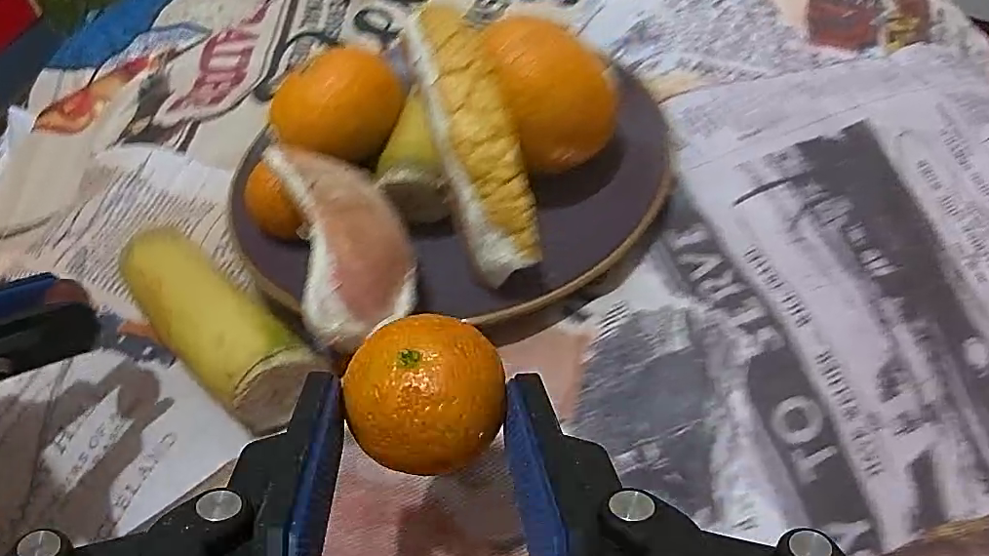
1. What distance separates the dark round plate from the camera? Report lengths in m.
0.225 m
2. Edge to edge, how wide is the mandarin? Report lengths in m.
0.032 m
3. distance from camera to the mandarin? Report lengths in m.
0.110 m
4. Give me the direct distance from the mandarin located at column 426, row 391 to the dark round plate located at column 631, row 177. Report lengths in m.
0.151 m
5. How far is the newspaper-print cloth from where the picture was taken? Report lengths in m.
0.188 m
